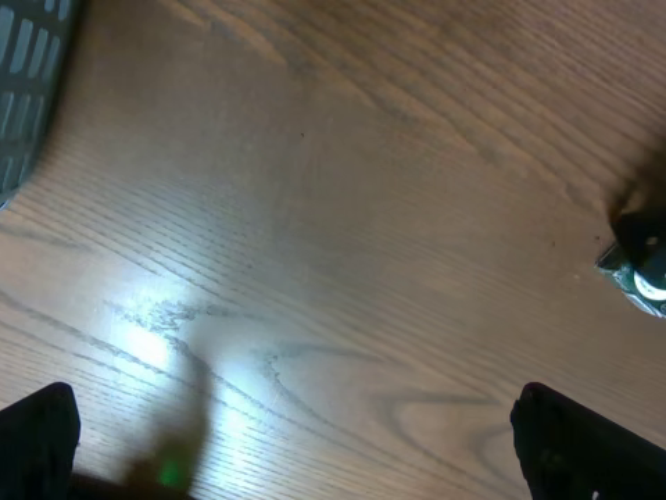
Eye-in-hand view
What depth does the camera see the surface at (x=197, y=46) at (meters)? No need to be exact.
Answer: 0.31 meters
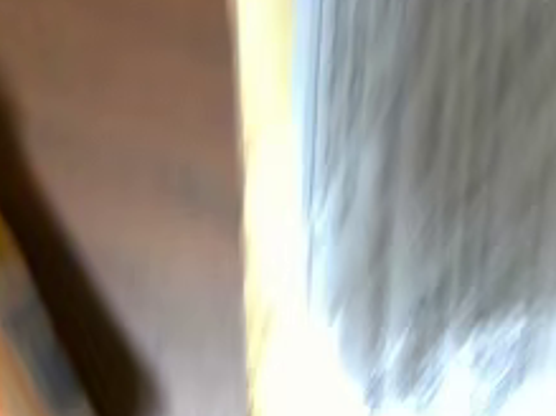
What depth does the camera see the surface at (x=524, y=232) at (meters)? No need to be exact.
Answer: 0.12 meters
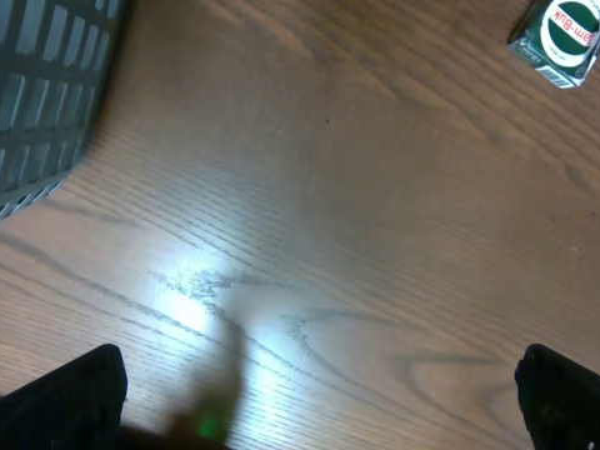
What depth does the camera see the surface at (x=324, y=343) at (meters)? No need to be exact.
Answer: 0.38 meters
